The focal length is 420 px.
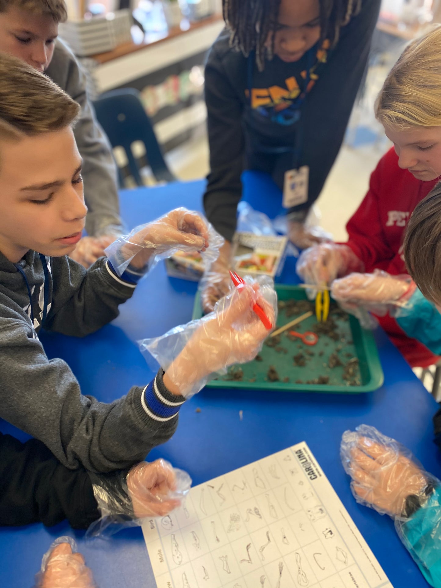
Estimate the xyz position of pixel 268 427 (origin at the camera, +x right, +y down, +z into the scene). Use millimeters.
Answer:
(93, 262, 827)

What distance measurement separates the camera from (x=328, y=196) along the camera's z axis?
2.80 metres

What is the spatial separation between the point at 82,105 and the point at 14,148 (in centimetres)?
71

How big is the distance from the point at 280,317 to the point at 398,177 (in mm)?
425

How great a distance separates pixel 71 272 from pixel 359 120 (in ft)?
9.15

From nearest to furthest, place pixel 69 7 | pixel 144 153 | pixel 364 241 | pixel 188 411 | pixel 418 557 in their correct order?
pixel 418 557 → pixel 188 411 → pixel 364 241 → pixel 69 7 → pixel 144 153

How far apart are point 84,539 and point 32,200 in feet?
1.79

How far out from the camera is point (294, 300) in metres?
1.10

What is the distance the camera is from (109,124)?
1.79 metres

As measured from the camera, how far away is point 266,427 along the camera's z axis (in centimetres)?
83

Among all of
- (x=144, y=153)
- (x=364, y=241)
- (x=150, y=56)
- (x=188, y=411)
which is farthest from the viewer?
(x=144, y=153)

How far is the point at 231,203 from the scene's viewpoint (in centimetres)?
124

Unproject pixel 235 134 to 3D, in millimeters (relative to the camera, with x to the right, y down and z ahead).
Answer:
(43, -460, 1221)

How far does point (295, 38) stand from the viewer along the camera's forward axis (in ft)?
3.14

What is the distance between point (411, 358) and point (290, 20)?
844 mm

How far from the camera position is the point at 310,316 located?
1063mm

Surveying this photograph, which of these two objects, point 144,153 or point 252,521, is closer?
point 252,521

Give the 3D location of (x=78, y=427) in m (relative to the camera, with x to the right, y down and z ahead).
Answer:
(-0.23, 0.21, 0.68)

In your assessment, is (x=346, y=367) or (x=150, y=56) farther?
(x=150, y=56)

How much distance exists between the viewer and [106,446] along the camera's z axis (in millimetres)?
678

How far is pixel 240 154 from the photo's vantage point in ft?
4.15

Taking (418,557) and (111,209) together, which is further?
(111,209)

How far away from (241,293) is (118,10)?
249 centimetres
